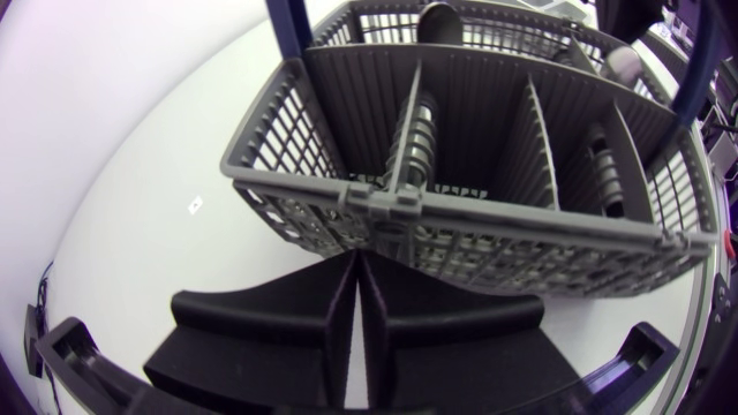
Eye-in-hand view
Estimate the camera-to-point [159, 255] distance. Close to 213 mm.
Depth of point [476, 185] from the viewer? Depth: 182 mm.
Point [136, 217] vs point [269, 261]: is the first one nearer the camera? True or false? False
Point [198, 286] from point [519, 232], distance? 236 mm or so.
